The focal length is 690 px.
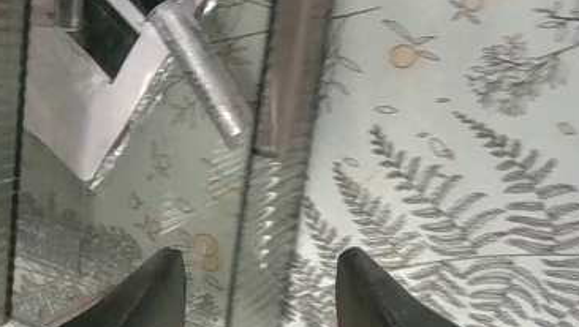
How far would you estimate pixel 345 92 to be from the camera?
0.24 m

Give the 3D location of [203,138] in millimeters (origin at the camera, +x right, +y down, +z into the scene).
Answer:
(-34, -10, 268)

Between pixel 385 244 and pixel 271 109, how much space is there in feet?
0.21

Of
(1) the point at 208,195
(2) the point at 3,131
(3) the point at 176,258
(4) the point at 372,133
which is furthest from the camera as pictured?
(1) the point at 208,195

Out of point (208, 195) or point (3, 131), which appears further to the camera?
point (208, 195)

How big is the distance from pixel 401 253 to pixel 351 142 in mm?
43

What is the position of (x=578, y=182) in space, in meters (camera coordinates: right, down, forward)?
(0.091, 0.006, 0.219)

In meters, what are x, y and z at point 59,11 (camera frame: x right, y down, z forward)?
(-0.087, -0.058, 0.257)

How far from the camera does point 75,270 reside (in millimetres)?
304

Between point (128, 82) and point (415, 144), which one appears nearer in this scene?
point (415, 144)

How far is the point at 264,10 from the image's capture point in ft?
0.82

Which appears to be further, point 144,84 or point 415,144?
point 144,84

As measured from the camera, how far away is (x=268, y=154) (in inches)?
9.10

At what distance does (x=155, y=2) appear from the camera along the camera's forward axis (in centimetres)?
24.7

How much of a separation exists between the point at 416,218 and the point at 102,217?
13.6 cm

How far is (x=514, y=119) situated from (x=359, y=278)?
12.5 centimetres

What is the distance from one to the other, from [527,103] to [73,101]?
0.594 feet

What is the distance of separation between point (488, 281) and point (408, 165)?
0.05 metres

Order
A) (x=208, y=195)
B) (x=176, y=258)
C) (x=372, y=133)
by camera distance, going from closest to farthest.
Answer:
1. (x=176, y=258)
2. (x=372, y=133)
3. (x=208, y=195)

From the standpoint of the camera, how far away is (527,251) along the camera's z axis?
0.749ft

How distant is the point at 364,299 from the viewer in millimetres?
109

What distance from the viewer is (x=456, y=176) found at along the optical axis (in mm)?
233

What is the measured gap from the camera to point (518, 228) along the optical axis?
8.98 inches
